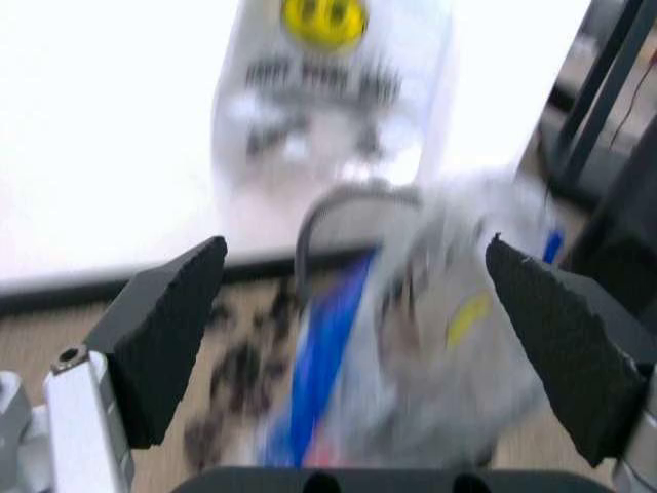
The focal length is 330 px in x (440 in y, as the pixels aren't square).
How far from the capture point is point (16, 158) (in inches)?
15.69

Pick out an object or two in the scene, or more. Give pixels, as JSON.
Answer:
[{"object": "garbage bag", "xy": [431, 340]}]

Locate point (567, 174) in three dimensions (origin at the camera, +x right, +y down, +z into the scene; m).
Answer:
(0.777, -0.183, 1.071)

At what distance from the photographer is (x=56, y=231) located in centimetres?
45.6

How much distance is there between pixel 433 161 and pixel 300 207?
26.7 centimetres

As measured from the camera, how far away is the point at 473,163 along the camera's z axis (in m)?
0.679

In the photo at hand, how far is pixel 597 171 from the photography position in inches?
42.69

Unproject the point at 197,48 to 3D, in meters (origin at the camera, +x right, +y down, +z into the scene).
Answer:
(-0.158, -0.185, 0.409)

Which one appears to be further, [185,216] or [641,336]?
[185,216]

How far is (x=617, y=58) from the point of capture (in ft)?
3.307

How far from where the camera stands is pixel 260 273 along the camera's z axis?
61.6cm

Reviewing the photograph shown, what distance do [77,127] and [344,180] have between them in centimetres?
35.4

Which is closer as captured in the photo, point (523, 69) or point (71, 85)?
point (71, 85)

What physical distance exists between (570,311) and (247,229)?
20.31 inches

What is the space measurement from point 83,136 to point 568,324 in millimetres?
502

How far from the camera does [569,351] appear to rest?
0.288 ft

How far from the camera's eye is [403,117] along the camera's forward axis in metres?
0.473

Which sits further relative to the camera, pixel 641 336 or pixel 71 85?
pixel 71 85
